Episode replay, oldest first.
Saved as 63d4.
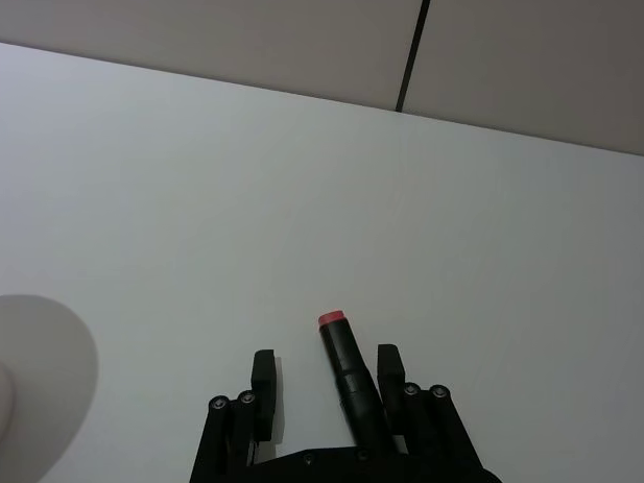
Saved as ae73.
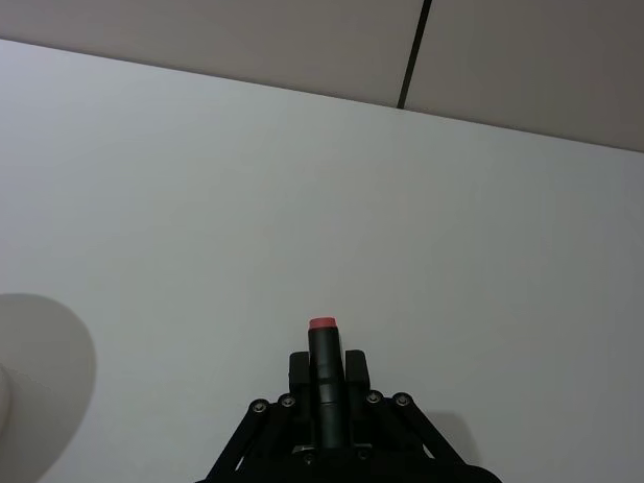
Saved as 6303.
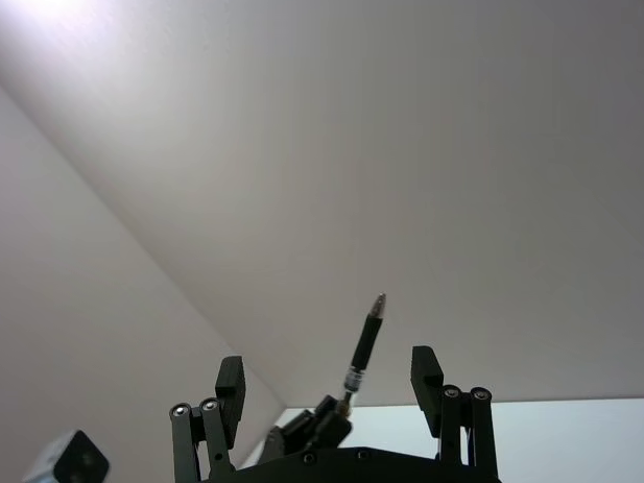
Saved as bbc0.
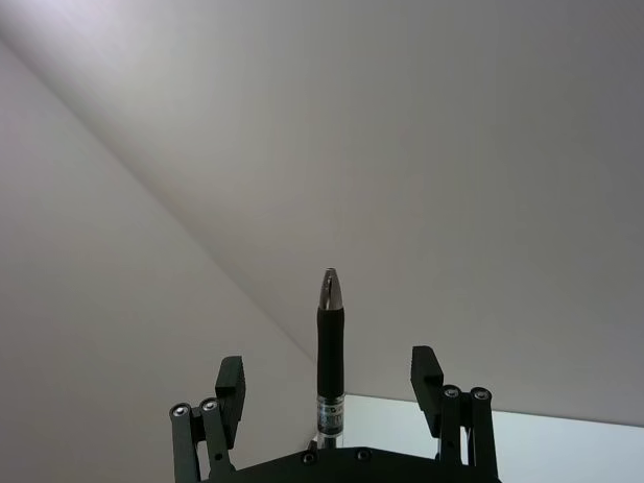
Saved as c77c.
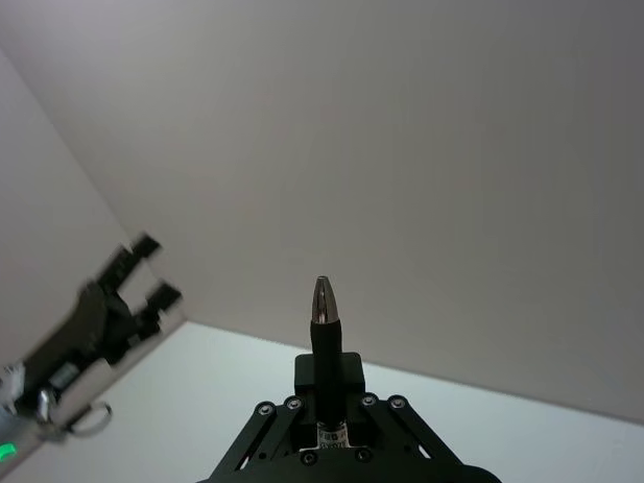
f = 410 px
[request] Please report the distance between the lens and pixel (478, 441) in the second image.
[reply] 0.177 meters
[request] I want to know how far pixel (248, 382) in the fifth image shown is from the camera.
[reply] 0.738 meters
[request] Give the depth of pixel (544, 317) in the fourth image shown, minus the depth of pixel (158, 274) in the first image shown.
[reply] 0.182 meters
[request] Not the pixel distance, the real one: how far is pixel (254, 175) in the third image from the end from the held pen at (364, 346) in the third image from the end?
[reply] 0.371 meters
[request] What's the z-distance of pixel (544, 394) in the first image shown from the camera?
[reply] 0.190 meters
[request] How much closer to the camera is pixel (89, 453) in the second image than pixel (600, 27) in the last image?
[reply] 0.082 meters
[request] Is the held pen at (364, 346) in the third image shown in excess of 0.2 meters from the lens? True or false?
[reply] True
